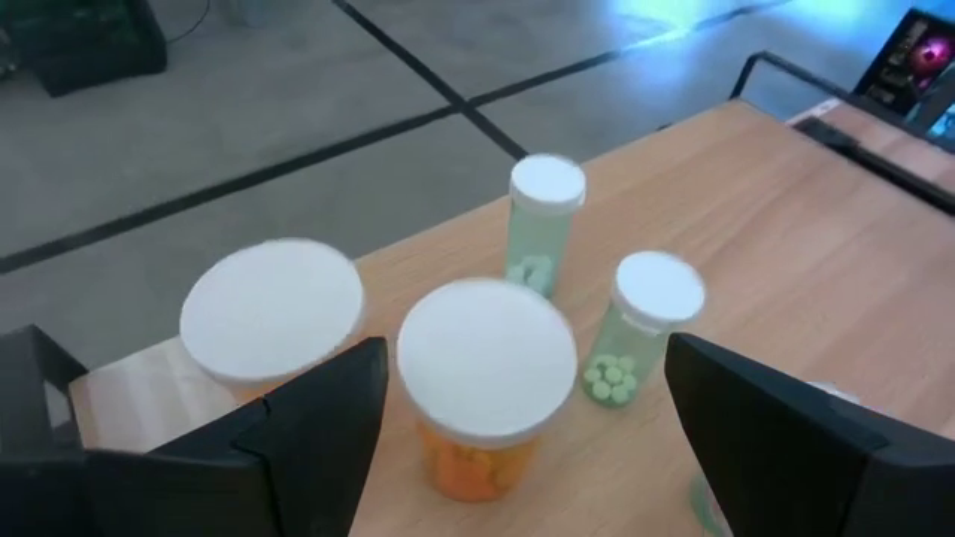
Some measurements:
In the picture from the camera on the wrist, what's the up/down difference between the large orange bottle @ column 485, row 372 and the gripper's direction line?
6 millimetres down
What side-to-side motion aligns the claw with the large orange bottle @ column 485, row 372?
9 millimetres left
